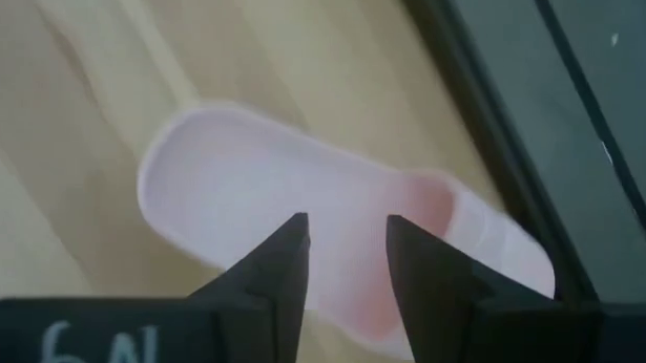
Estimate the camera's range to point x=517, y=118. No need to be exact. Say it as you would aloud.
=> Nine inches.
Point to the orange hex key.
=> Not found.
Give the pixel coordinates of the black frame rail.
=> x=486, y=106
